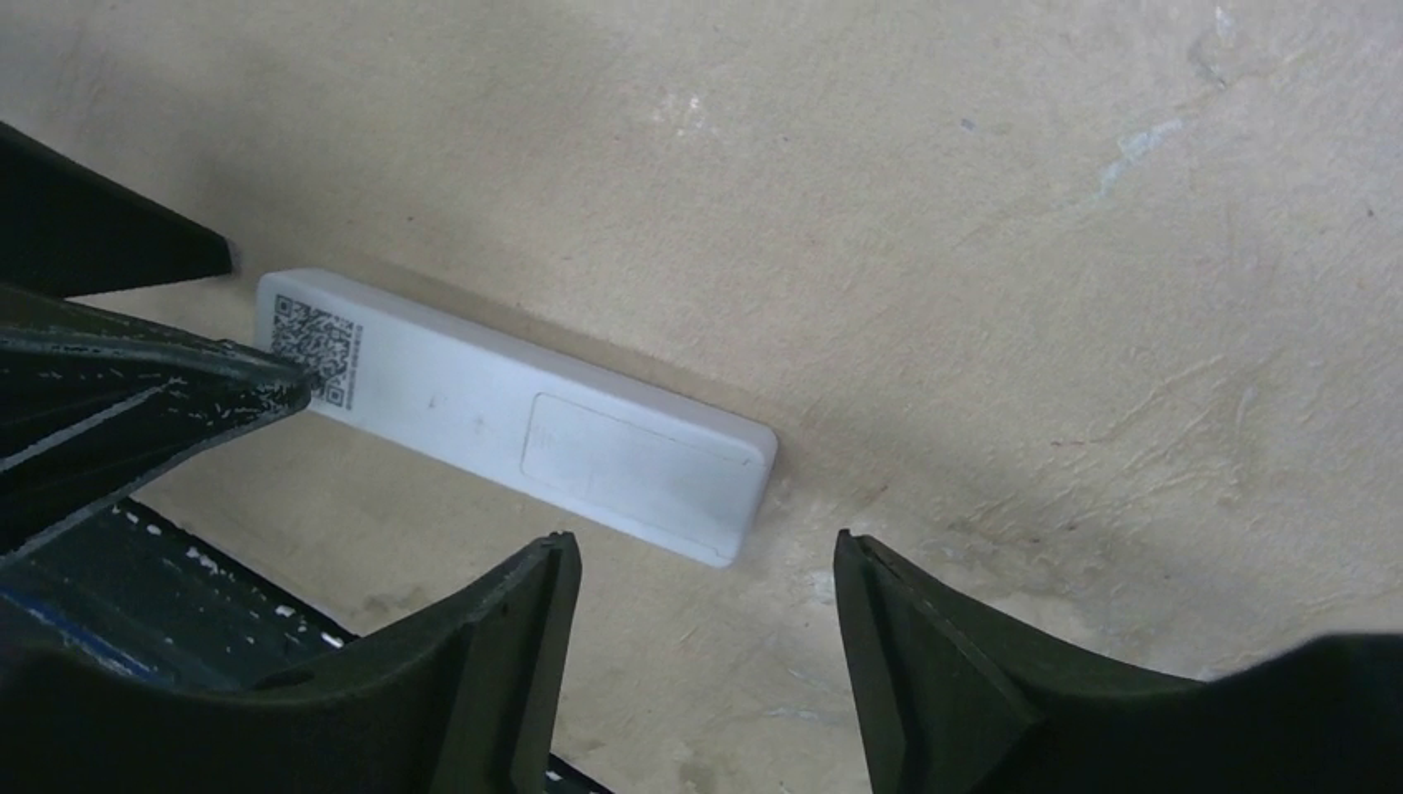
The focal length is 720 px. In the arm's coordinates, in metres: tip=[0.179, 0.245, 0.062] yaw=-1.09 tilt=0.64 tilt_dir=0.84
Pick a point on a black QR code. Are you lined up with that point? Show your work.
Black QR code: pixel (313, 334)
Spot straight below the gripper: (737, 488)
Error right in the image ~ -0.118 m
Error up in the image ~ 0.036 m
Image right, in the arm's axes = (cos(yaw), sin(yaw)) = (cos(-1.09), sin(-1.09)) = (0.462, -0.887)
Image up, in the arm's axes = (-sin(yaw), cos(yaw)) = (0.887, 0.462)
Move = error right * image right + error up * image up = -0.118 * (0.462, -0.887) + 0.036 * (0.887, 0.462) = (-0.023, 0.121) m
Target = tip + move = (0.179, 0.245) + (-0.023, 0.121) = (0.156, 0.366) m
Distance to move = sqrt((-0.023)**2 + 0.121**2) = 0.123 m
Lined up (within 0.02 m)? 0.123 >= 0.02, so no
